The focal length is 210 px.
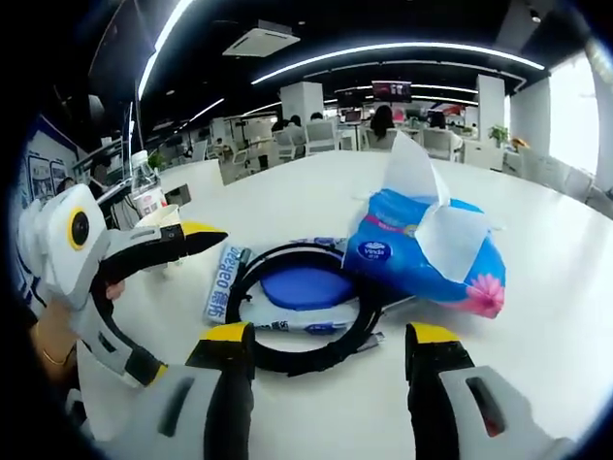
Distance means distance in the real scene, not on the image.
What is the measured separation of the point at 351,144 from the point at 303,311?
132.37 inches

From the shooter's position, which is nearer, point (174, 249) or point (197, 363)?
point (197, 363)

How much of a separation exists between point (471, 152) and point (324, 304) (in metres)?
2.887

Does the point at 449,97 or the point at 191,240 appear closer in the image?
the point at 191,240

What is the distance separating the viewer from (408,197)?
0.464ft

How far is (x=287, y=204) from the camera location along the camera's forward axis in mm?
413

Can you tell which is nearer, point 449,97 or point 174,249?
point 174,249

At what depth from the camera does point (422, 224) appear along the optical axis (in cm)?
12.8

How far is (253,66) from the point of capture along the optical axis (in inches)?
130.75

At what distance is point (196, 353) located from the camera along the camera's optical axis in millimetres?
70

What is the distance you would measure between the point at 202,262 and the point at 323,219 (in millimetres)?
200

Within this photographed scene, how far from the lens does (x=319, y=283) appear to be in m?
0.180

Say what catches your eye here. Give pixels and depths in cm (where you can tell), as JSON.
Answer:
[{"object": "paper cup", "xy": [164, 217]}, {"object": "water bottle", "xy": [143, 192]}, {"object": "wipes packet", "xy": [222, 284], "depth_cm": 18.9}, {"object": "black cable coil", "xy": [299, 362]}, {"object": "blue tissue pack", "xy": [424, 252], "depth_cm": 12.4}, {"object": "blue lid", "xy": [293, 286], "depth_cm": 18.1}]

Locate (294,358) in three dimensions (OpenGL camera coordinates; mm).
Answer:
(-10, -84, -116)

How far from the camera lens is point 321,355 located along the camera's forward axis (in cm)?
11.5

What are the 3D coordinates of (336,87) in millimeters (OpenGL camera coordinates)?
(620, 3380, -3983)

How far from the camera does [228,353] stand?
0.073 metres

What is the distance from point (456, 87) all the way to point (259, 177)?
17.487 feet
